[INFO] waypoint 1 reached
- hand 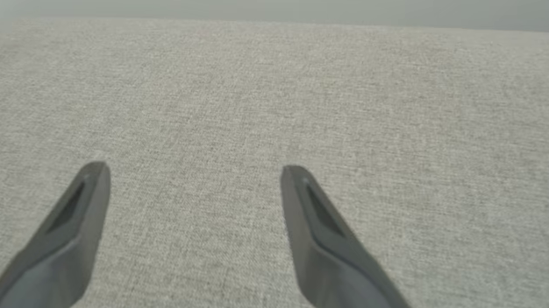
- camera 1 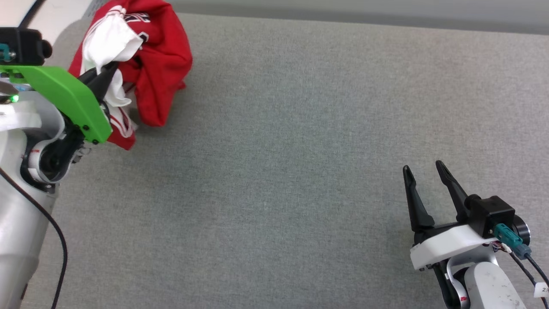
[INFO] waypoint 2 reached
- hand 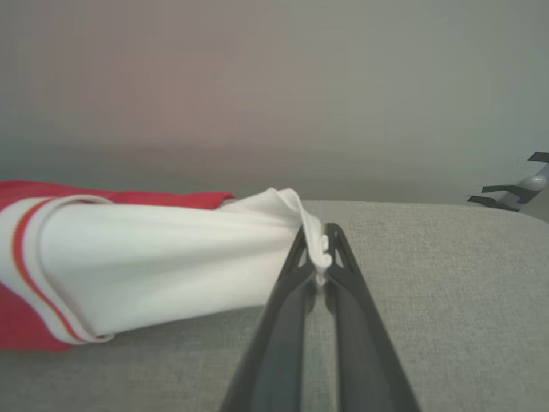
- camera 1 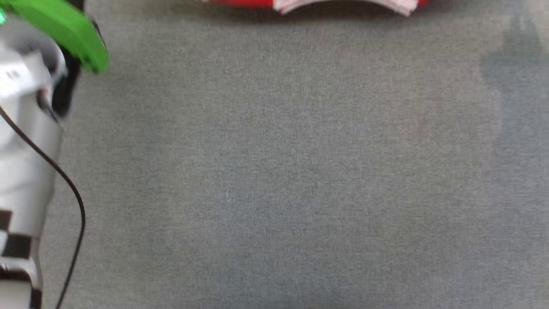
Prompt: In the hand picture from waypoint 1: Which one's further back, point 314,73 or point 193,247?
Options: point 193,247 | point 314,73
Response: point 314,73

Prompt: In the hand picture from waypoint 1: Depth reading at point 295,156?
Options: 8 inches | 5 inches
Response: 8 inches

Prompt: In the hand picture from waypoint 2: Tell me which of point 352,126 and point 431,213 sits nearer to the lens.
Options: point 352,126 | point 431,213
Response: point 431,213

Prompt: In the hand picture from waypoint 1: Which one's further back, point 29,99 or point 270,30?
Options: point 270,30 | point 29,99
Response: point 270,30

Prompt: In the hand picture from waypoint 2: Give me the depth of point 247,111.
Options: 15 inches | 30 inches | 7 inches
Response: 15 inches

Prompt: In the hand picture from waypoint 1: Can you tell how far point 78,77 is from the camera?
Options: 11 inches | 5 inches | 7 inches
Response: 11 inches

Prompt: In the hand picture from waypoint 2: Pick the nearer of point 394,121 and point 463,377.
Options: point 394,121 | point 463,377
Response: point 463,377

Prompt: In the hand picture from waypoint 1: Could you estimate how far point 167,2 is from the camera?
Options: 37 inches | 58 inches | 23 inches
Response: 23 inches

